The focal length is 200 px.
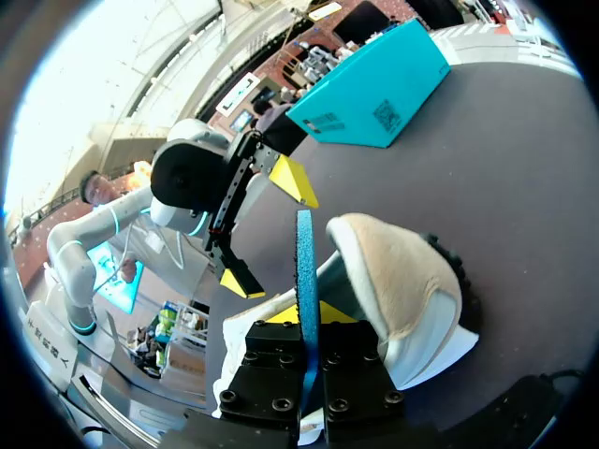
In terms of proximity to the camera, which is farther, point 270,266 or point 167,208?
point 270,266

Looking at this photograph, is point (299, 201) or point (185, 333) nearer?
point (299, 201)

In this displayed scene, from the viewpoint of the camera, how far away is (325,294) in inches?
4.72

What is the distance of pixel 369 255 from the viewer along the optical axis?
7.7cm

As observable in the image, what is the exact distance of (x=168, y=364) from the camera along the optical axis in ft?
3.71

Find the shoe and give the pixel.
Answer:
(402, 282)

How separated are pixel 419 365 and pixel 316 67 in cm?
499.2

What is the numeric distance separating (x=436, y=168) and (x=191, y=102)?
7.64 m

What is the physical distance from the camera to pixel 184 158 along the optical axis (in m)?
0.15

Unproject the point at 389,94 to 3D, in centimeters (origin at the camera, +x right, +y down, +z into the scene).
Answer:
(12.3, -21.7, 24.3)

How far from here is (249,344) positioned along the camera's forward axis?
0.233 ft

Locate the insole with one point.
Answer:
[304,271]

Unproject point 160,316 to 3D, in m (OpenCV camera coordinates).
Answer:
(-1.520, 0.865, 1.393)

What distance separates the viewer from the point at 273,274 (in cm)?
35.3

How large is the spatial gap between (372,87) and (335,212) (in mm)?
212

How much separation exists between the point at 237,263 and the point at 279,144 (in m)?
1.61

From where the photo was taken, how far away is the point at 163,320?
4.508 ft

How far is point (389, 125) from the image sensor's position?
0.27 m

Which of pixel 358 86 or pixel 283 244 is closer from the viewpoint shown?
pixel 358 86
